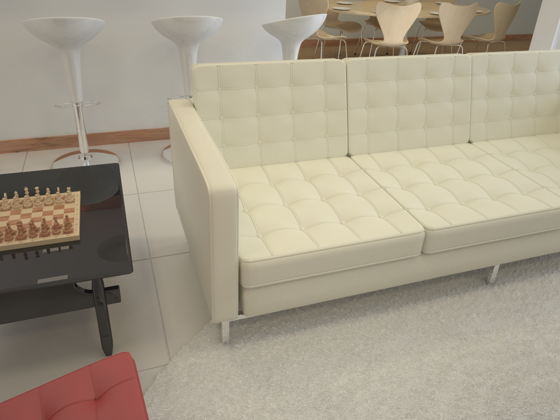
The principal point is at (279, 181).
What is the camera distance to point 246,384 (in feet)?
5.81

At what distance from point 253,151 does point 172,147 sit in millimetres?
400

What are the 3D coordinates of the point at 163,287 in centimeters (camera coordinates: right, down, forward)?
(-54, 49, 224)

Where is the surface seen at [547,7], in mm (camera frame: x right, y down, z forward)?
(2584, -1680, 4673)

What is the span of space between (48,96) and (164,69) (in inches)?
32.2

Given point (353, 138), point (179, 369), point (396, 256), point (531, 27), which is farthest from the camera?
point (531, 27)

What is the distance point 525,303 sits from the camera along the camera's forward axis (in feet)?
7.35

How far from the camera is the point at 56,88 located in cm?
338

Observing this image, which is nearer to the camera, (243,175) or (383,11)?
(243,175)

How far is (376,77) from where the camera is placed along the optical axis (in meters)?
2.54

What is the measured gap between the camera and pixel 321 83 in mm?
2449

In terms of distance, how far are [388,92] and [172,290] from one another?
1490mm

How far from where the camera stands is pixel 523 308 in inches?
86.8

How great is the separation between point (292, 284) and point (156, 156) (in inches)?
78.0

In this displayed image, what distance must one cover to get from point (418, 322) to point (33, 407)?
59.0 inches

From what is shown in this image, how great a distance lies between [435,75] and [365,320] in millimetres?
1393

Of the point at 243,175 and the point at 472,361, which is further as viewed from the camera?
the point at 243,175

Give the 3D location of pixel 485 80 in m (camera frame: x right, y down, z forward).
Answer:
(1.17, -0.58, 2.77)

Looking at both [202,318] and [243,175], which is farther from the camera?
[243,175]

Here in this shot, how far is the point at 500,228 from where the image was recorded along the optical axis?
6.90ft

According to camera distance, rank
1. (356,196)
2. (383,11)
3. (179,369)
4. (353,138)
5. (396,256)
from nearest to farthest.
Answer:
(179,369) → (396,256) → (356,196) → (353,138) → (383,11)

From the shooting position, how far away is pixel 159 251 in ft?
8.16

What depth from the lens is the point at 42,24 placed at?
2.69 m
